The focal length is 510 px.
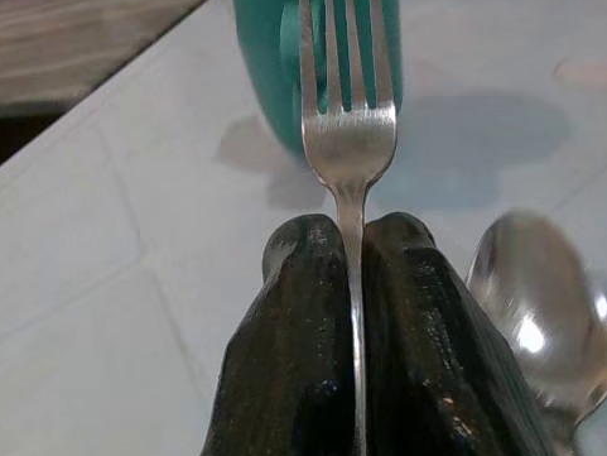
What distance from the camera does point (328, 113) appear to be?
0.12 meters

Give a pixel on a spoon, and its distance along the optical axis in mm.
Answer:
[543, 306], 145 mm

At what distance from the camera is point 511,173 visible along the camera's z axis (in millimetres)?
228

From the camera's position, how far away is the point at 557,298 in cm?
14.5

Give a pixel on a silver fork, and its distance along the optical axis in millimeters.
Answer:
(348, 115), 117 millimeters

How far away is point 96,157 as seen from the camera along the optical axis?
322 mm

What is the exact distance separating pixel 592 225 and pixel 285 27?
0.451 feet

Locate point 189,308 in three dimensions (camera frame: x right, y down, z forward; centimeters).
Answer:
(-4.4, 3.1, 20.0)

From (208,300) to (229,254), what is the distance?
1.03 inches

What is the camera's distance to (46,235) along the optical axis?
0.26 metres

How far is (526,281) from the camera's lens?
15.1 centimetres

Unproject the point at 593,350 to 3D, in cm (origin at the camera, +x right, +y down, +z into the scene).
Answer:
(7.7, 3.3, 13.7)

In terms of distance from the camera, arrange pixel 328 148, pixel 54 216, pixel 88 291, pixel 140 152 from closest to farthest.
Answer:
pixel 328 148 → pixel 88 291 → pixel 54 216 → pixel 140 152

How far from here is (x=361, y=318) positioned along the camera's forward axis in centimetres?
7.9

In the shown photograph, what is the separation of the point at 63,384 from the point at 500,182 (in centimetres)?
19.2

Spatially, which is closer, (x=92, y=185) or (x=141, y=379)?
(x=141, y=379)

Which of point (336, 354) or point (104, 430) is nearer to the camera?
point (336, 354)

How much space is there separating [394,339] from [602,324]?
10.7 centimetres

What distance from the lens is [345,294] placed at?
0.07 meters
